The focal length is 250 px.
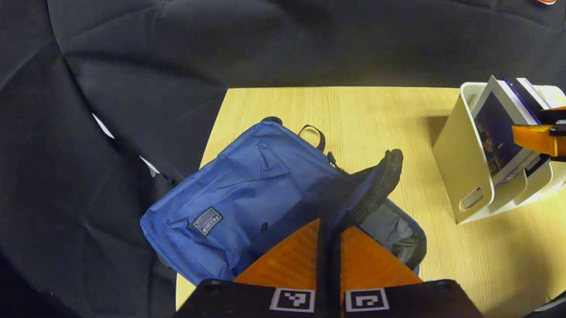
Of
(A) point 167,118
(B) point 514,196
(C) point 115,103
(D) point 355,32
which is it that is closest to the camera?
(B) point 514,196

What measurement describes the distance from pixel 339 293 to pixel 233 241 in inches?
9.22

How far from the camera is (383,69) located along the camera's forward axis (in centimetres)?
51.3

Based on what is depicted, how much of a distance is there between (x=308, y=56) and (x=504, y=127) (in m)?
0.428

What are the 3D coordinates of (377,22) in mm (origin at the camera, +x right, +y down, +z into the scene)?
(178, -298, 384)

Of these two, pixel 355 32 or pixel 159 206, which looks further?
pixel 355 32

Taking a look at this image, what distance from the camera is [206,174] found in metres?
0.322

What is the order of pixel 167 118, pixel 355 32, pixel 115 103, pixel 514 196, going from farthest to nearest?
1. pixel 167 118
2. pixel 115 103
3. pixel 355 32
4. pixel 514 196

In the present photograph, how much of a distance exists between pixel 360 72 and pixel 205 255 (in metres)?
0.530

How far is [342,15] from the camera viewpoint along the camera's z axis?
1.241 feet

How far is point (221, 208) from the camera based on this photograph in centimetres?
30.5

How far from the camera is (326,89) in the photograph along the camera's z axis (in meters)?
0.618

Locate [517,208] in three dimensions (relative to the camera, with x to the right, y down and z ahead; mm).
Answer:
(496, 158, 349)

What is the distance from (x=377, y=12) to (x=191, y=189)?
0.463 m

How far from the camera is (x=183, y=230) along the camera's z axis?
0.286 m

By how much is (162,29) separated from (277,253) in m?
0.517

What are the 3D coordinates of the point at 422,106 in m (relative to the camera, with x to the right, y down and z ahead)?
(0.359, -0.146, 0.548)

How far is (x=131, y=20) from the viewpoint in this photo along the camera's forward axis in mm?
357

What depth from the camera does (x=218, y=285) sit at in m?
0.079

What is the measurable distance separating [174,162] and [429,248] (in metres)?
0.760

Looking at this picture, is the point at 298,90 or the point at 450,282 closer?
the point at 450,282

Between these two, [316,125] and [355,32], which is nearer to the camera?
[355,32]

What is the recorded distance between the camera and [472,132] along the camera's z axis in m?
0.320
